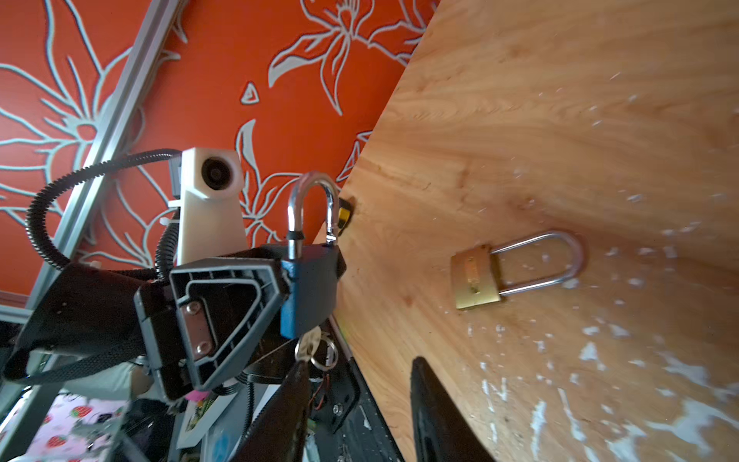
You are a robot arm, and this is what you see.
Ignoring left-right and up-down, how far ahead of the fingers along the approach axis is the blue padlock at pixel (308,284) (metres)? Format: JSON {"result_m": 0.035}
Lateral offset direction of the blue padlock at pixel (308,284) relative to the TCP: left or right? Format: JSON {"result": "left"}
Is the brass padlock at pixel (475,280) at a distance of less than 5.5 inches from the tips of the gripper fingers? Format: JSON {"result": false}
